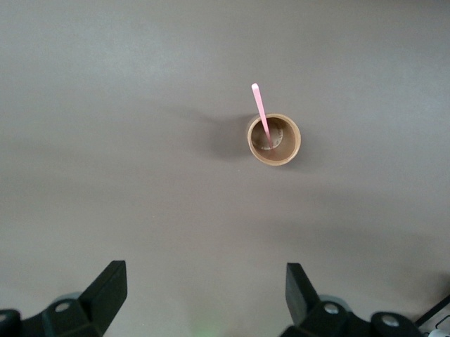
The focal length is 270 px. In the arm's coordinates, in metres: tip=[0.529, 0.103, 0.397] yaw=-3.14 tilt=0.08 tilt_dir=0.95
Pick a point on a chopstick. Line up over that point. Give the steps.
Chopstick: pixel (261, 112)
Going straight down, the gripper lands at: (229, 162)
Gap right in the picture ~ 0.051 m
Gap up in the picture ~ 0.097 m
Picture right, in the arm's axes = (cos(yaw), sin(yaw)) = (cos(-3.14), sin(-3.14)) = (-1.000, -0.002)
Picture up, in the arm's axes = (-sin(yaw), cos(yaw)) = (0.002, -1.000)
Move = gap right * picture right + gap up * picture up = 0.051 * (-1.000, -0.002) + 0.097 * (0.002, -1.000) = (-0.051, -0.097) m
Goal = tip + move = (0.529, 0.103) + (-0.051, -0.097) = (0.478, 0.006) m
Length of the move = sqrt((-0.051)**2 + (-0.097)**2) = 0.110 m
Lined up before moving (within 0.02 m)? 0.110 >= 0.02, so no
